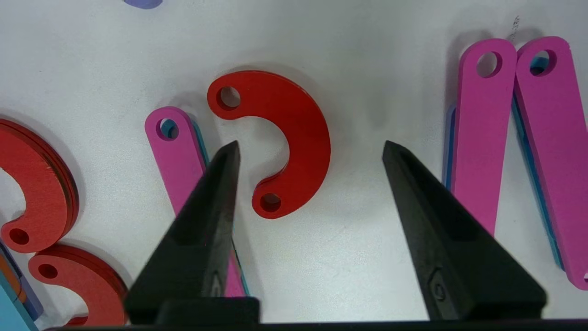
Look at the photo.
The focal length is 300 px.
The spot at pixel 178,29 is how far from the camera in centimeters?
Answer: 12.2 cm.
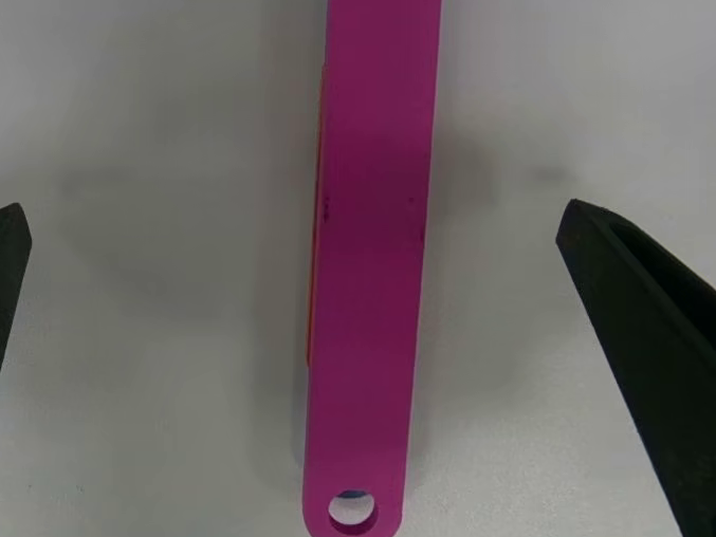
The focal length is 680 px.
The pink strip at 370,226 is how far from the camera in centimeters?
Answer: 12.6 cm.
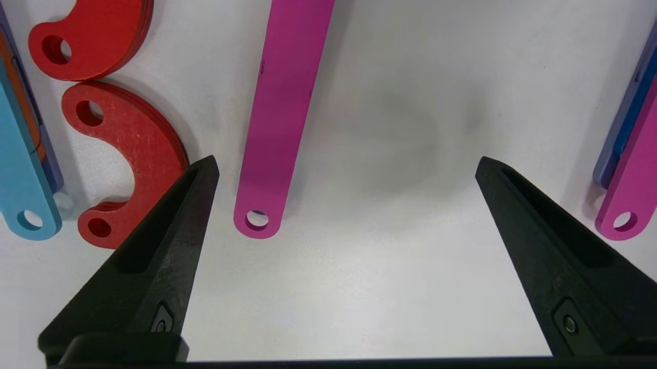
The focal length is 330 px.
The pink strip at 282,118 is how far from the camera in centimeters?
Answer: 12.2 cm.
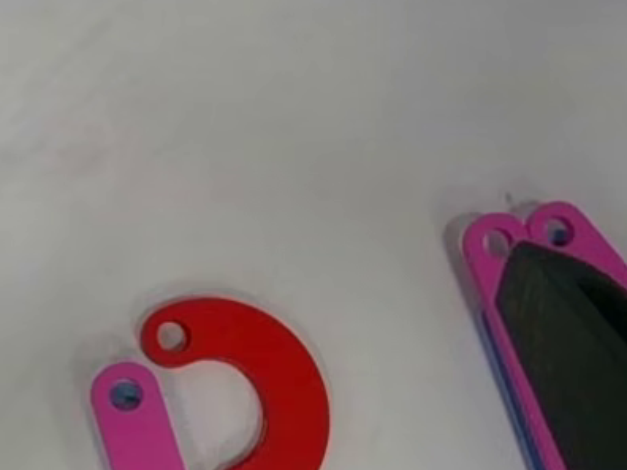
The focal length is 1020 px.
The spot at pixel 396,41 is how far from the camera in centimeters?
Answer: 35.3 cm.
